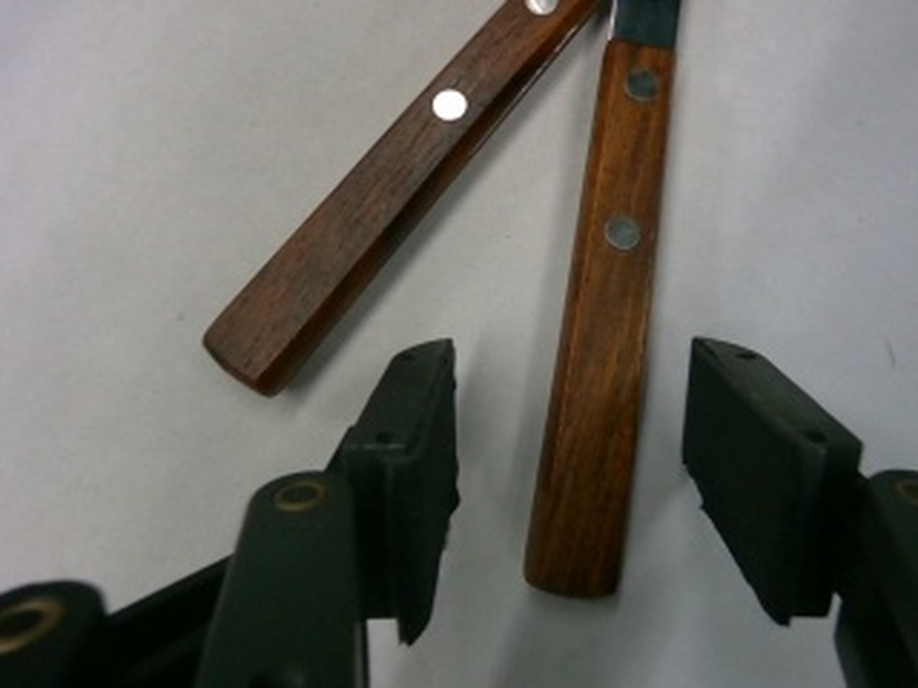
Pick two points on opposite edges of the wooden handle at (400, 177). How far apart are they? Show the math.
Physical span ~ 1.4 cm
Edges: (371, 152), (432, 205)
Span in pixels = sqrt((432 - 371)**2 + (205 - 152)**2) = 81 px
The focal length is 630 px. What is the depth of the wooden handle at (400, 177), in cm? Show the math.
Distance from the camera = focal length * physical span / span in pixels = 630 * 1.4 / 81 = 10.9 cm
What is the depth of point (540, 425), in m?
0.115
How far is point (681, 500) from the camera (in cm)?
11.2
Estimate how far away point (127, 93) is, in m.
0.128
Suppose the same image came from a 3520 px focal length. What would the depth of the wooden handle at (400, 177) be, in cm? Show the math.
Distance from the camera = focal length * physical span / span in pixels = 3520 * 1.4 / 81 = 60.8 cm
